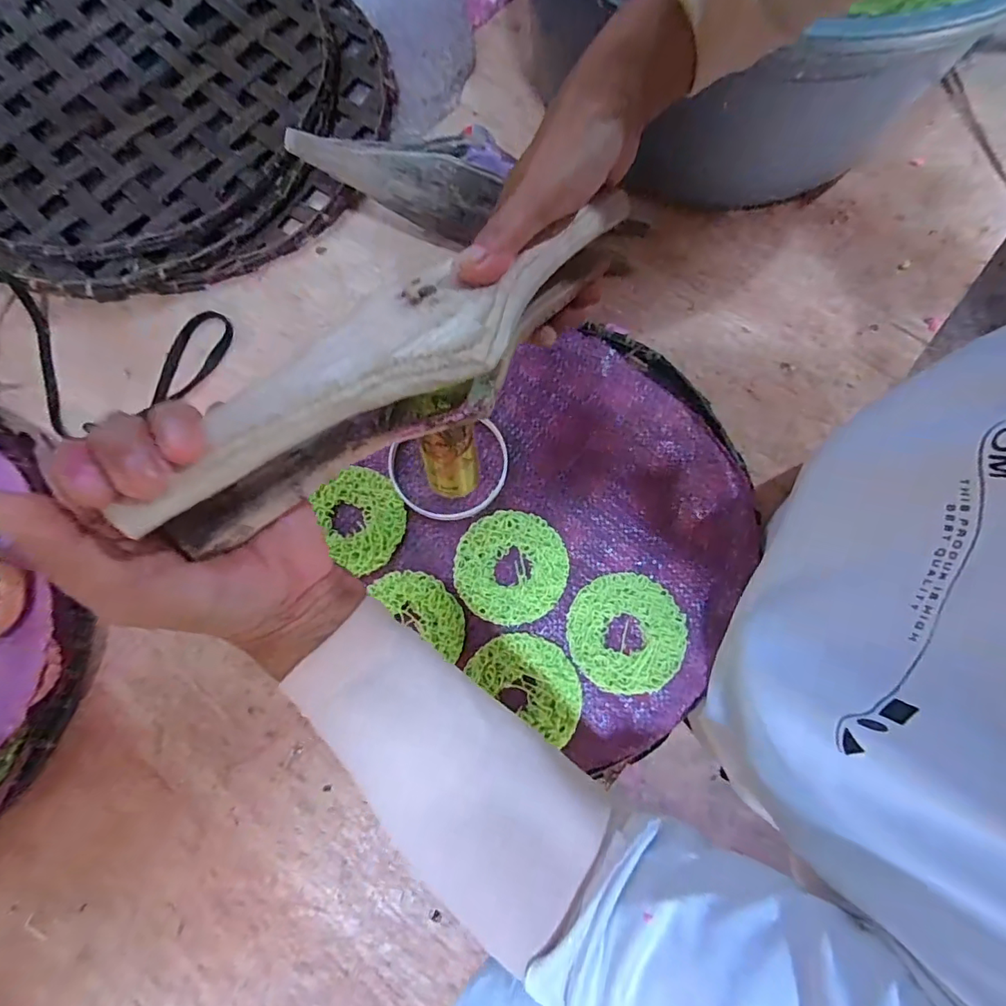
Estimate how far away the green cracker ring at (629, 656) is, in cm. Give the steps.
Edges: (626, 572), (626, 696)
Actual size ≈ 8.6 cm
Size in the image = 696 - 572 = 124 px
Focal length ≈ 510 px
Distance from the camera = focal length × actual size / size in the image = 510 × 8.6 / 124 = 35.4 cm
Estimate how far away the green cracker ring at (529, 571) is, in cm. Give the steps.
Edges: (452, 568), (569, 568)
Actual size ≈ 8.4 cm
Size in the image = 569 - 452 = 117 px
Distance from the camera = focal length × actual size / size in the image = 510 × 8.4 / 117 = 36.6 cm
